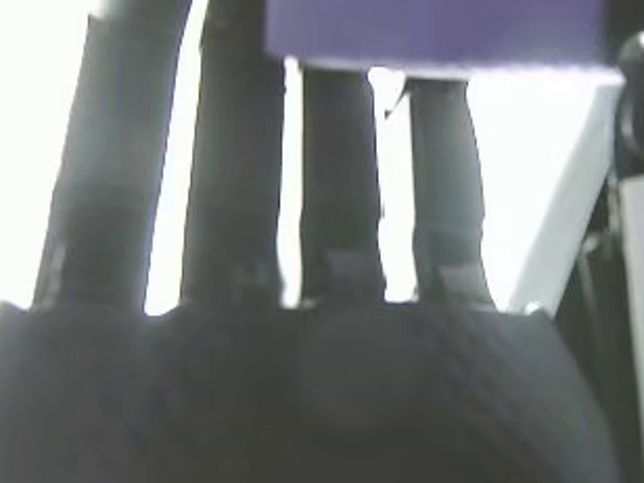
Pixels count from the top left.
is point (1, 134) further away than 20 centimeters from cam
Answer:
Yes
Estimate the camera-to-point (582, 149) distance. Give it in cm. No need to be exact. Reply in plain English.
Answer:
Point (582, 149) sits 59 centimeters from the camera.
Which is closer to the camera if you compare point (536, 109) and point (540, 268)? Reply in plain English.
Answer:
Of point (536, 109) and point (540, 268), the shallower in depth is point (536, 109).
